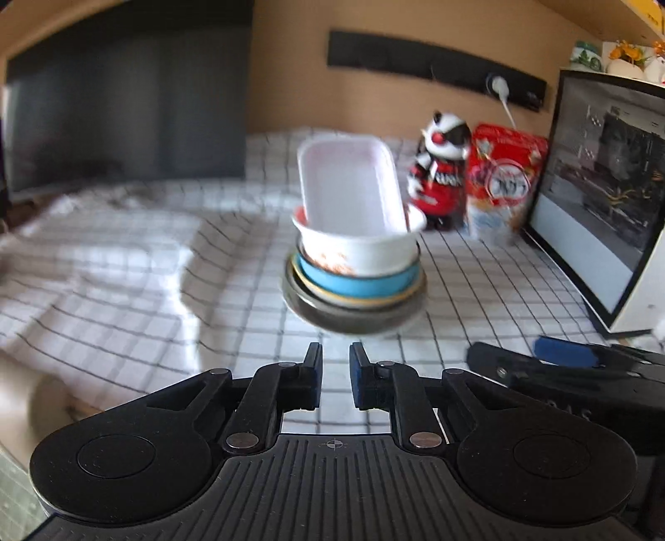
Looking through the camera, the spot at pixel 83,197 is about 21.8 inches away.
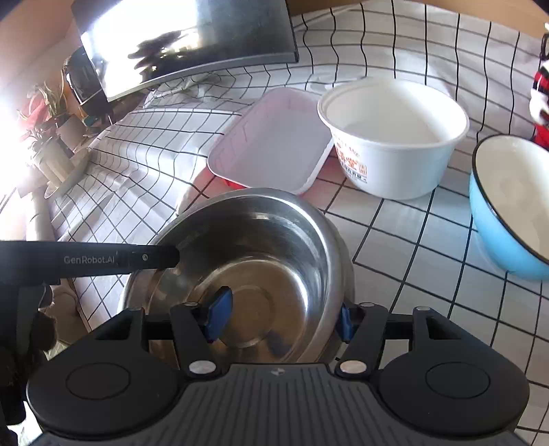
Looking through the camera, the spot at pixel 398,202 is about 9.2 inches away.
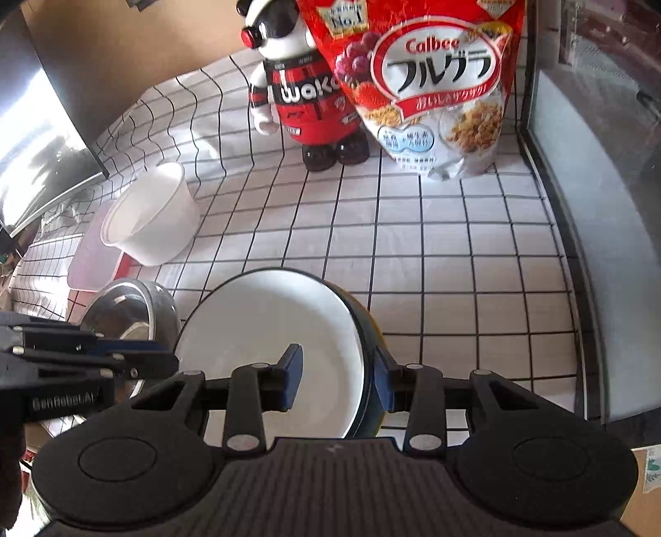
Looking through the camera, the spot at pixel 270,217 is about 14.5 inches away.
